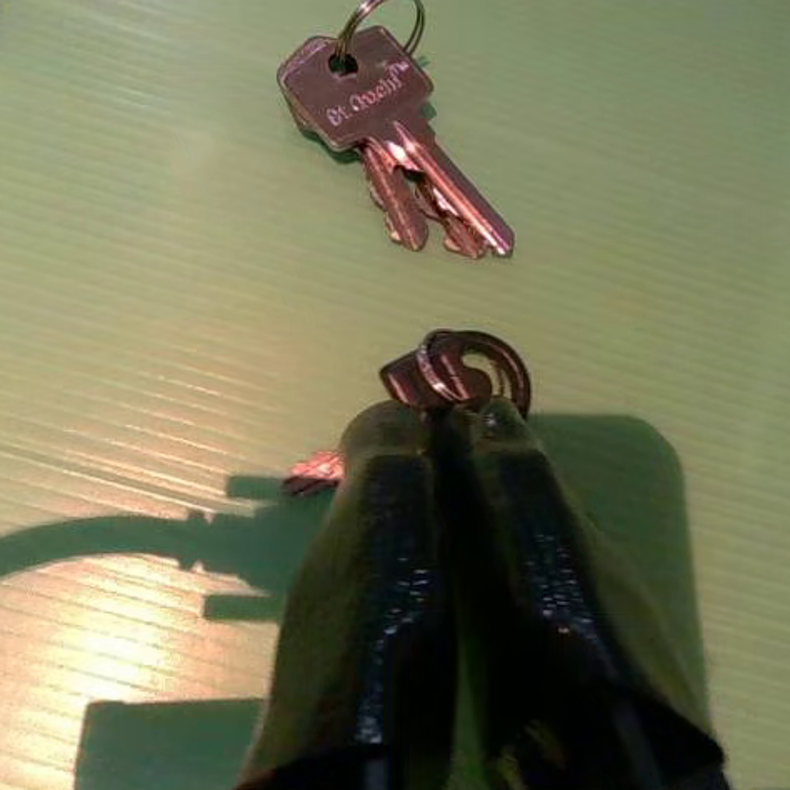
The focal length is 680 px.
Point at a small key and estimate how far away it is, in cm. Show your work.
Position in the image: (370, 97)
Edges: (310, 38), (510, 250)
Size in the image = sqrt((510 - 310)^2 + (250 - 38)^2) = 291 px
True size: about 5.3 cm
Depth = focal length * true size / size in the image = 680 * 5.3 / 291 = 12.4 cm
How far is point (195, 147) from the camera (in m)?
0.121
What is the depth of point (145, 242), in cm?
11.4
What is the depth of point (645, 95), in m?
0.136
